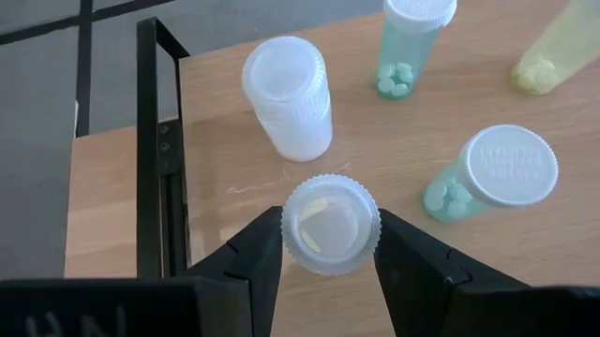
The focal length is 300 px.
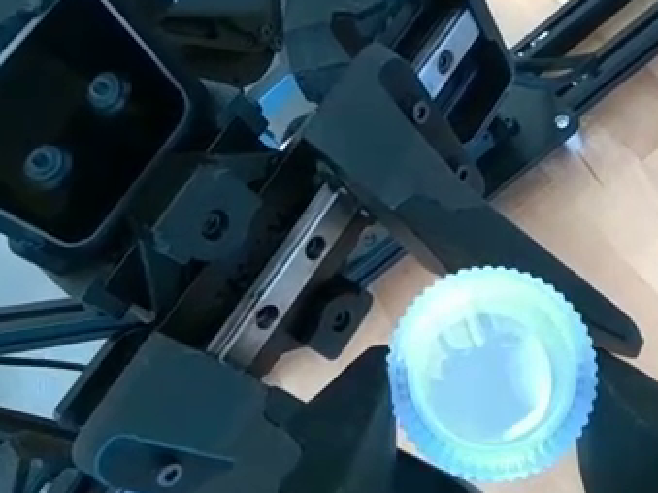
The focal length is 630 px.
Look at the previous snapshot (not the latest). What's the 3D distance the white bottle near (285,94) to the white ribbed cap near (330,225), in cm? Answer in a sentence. The white ribbed cap near (330,225) lies at a distance from the white bottle near (285,94) of about 4.9 centimeters.
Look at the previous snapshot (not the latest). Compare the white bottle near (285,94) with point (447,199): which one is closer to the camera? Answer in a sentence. Of the white bottle near (285,94) and point (447,199), the camera is closer to the white bottle near (285,94).
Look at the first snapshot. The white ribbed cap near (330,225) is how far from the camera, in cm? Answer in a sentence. Seen from the camera, the white ribbed cap near (330,225) lies at a depth of 9.5 centimeters.
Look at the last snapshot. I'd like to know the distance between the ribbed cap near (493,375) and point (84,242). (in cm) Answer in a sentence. The vector from the ribbed cap near (493,375) to point (84,242) has a length of 9.8 centimeters.
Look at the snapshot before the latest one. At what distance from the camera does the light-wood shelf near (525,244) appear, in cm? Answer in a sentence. The light-wood shelf near (525,244) lies at roughly 14.0 centimeters from the camera.
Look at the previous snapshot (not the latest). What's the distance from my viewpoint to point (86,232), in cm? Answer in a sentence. Relative to the camera, point (86,232) sits at a depth of 32.5 centimeters.
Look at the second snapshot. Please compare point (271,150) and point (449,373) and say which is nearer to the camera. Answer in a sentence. Looking at point (271,150) and point (449,373), the camera sits closer to point (449,373).
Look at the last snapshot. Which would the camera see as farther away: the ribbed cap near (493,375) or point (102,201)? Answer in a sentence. Of the ribbed cap near (493,375) and point (102,201), the one with the larger depth is point (102,201).
